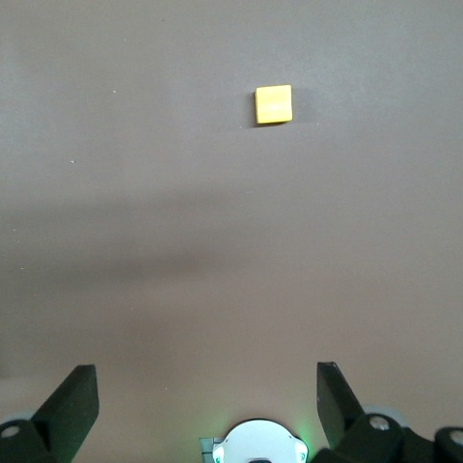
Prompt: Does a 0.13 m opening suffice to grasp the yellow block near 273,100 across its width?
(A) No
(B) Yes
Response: B

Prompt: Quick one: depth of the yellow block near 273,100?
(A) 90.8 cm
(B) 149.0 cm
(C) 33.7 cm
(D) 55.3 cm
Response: D

